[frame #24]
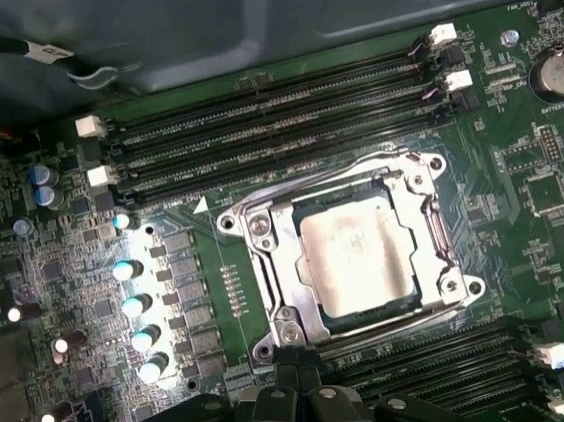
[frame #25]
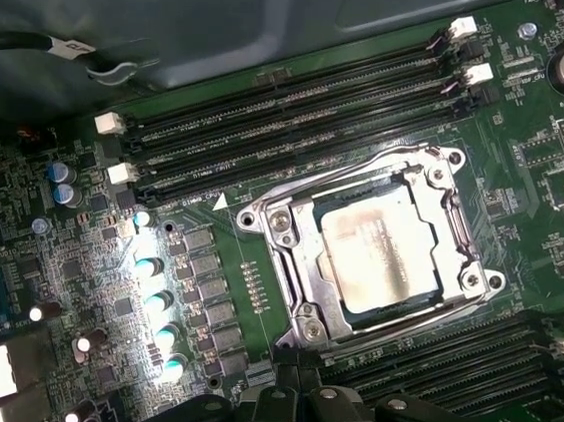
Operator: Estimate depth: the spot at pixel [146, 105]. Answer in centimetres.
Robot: 16.8 cm.
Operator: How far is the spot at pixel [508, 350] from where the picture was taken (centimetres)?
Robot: 16.9 cm.
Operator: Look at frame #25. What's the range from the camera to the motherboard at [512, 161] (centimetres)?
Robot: 17.9 cm.
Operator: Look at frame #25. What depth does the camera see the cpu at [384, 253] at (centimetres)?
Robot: 16.3 cm.
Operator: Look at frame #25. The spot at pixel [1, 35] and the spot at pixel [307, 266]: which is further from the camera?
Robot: The spot at pixel [307, 266].
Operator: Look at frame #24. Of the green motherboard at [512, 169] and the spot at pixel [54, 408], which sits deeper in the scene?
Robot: The green motherboard at [512, 169].
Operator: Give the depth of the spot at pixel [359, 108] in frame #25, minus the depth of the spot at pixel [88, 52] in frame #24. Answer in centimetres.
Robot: 3.9 cm.
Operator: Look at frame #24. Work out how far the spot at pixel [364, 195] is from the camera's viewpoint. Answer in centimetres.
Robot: 16.8 cm.
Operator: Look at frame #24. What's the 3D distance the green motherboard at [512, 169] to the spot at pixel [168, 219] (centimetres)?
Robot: 15.5 cm.
